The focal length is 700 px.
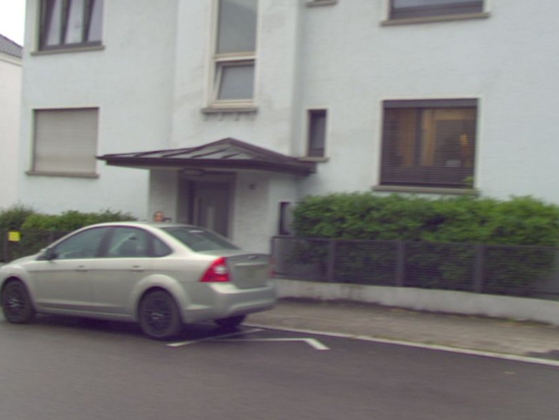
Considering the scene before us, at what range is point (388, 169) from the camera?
13.1 m

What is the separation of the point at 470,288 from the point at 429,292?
2.13 feet

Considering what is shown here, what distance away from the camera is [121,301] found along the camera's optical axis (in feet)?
29.4

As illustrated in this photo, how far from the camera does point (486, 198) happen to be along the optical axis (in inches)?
472

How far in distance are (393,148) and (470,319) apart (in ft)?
12.5

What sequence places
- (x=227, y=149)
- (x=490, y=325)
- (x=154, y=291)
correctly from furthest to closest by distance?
(x=227, y=149) > (x=490, y=325) > (x=154, y=291)

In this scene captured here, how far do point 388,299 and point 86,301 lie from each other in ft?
16.6

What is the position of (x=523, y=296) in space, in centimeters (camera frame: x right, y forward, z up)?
(407, 1172, -140)

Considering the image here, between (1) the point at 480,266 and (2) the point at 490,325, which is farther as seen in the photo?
(1) the point at 480,266

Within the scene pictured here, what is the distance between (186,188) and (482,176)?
226 inches

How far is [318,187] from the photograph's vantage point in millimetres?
13610

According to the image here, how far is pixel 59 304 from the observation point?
9.48 metres

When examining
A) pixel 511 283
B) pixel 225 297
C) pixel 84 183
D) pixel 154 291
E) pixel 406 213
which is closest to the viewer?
pixel 225 297

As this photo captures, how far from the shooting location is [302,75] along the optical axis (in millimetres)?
13781

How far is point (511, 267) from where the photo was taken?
10887 millimetres

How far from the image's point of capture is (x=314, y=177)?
537 inches

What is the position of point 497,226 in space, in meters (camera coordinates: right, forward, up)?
(3.40, 10.96, -0.24)

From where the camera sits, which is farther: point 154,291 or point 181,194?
point 181,194

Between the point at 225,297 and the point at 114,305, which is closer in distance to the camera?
the point at 225,297

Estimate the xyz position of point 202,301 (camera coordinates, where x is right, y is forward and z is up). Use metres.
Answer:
(-0.94, 8.44, -1.07)

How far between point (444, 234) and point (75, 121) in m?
9.85

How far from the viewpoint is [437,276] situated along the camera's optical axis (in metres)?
11.7

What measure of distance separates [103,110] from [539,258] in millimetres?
10399
